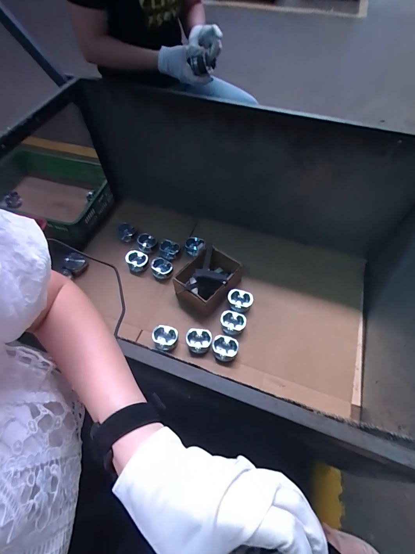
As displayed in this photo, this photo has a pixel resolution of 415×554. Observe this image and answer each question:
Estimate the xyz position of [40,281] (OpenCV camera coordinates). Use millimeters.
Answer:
(-136, 4, 230)

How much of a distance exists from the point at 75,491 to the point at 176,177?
0.991m

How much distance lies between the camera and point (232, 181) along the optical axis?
109.9cm

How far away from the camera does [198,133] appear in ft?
2.825

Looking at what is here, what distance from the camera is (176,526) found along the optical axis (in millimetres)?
198

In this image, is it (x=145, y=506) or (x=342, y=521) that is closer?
(x=145, y=506)

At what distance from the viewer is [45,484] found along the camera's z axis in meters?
0.240

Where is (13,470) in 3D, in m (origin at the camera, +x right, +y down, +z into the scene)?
(-0.144, 0.144, 0.211)

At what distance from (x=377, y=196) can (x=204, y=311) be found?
2.073 ft

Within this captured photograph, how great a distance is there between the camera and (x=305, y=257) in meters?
1.026

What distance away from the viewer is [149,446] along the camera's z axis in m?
0.233

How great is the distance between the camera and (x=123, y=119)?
0.853m

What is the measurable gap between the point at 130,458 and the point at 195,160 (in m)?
0.952

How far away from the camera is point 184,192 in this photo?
115.6cm

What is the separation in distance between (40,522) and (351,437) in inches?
12.95

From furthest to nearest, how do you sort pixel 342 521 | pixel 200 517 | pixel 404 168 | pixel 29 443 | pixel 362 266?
pixel 362 266
pixel 342 521
pixel 404 168
pixel 29 443
pixel 200 517

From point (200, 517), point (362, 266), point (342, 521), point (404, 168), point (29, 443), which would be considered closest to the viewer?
point (200, 517)

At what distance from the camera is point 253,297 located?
3.115 ft

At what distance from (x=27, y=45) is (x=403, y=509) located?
162.4 cm

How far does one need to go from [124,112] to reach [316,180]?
640 mm

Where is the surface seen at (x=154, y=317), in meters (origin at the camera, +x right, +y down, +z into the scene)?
(-0.184, 0.138, 0.974)

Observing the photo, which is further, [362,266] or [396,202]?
[362,266]
